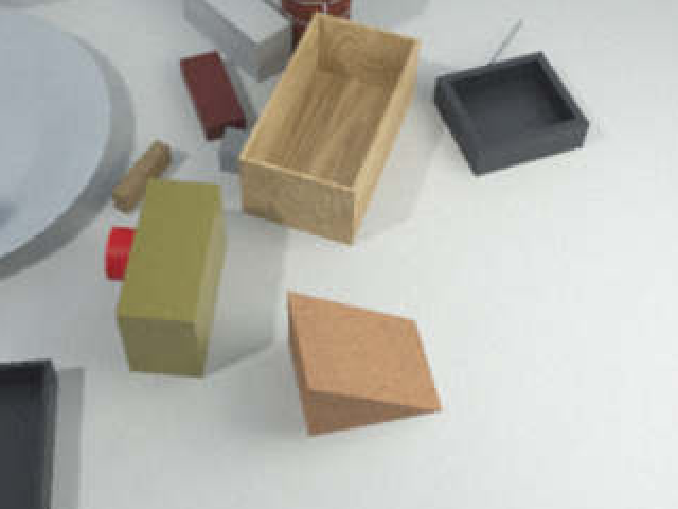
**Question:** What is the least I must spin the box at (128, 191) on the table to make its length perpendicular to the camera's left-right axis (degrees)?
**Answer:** 26

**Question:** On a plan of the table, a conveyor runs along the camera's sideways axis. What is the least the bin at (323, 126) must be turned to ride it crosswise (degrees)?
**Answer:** 17

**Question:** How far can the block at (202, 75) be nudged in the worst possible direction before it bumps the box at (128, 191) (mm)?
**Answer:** 31

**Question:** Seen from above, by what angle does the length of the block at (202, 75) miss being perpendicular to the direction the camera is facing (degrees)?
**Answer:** 70

